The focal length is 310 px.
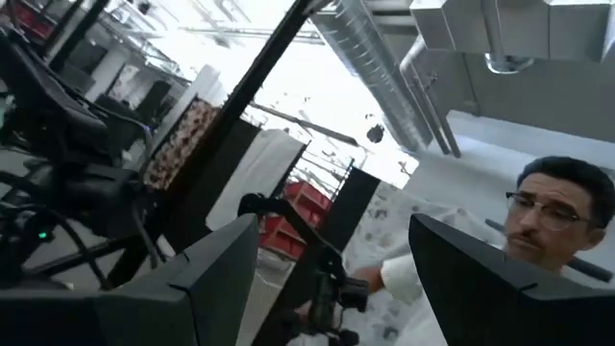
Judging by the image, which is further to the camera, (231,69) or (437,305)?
(231,69)

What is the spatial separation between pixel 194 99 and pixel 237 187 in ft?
6.65

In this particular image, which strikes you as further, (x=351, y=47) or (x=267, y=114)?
(x=267, y=114)

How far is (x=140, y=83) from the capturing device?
14.512ft

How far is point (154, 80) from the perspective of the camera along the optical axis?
4495 millimetres

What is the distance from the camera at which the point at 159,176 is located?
393.7 cm

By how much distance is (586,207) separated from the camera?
0.47 metres

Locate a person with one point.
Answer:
(548, 216)

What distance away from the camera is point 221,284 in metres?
0.07

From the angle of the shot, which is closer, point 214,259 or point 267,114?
point 214,259

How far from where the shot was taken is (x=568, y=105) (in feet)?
6.90

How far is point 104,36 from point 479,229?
5.02 meters

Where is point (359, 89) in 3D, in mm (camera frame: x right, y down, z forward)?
(484, -831, 2995)

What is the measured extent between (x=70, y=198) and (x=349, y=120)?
417.6cm

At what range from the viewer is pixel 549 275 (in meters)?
0.07

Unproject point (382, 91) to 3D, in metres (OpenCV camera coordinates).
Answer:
(0.674, -0.776, 2.858)

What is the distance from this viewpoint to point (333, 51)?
106.97 inches

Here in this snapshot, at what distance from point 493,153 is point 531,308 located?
2.94 metres
